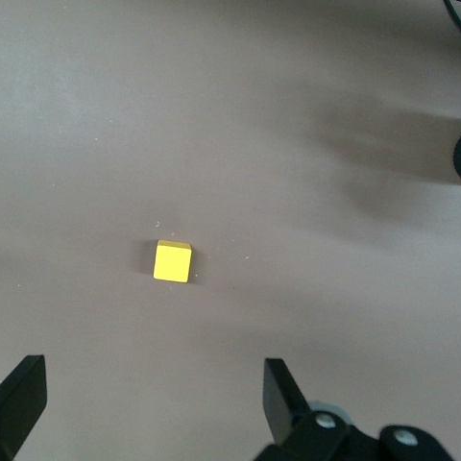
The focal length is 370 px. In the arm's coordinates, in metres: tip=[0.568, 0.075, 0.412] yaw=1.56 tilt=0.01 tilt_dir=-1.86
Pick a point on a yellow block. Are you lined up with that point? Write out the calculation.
Yellow block: pixel (173, 256)
Spot straight below the gripper: (176, 241)
Error right in the picture ≈ -0.004 m
Error up in the picture ≈ -0.018 m
Picture right, in the arm's axes = (cos(yaw), sin(yaw)) = (cos(1.56), sin(1.56)) = (0.011, 1.000)
Picture up, in the arm's axes = (-sin(yaw), cos(yaw)) = (-1.000, 0.011)
Move = error right × picture right + error up × picture up = -0.004 × (0.011, 1.000) + (-0.018) × (-1.000, 0.011) = (0.018, -0.004) m
Target = tip + move = (0.568, 0.075) + (0.018, -0.004) = (0.586, 0.071) m
Length of the move = √(0.018² + (-0.004)²) = 0.018 m
Lined up (within 0.02 m)? 0.018 < 0.02, so yes
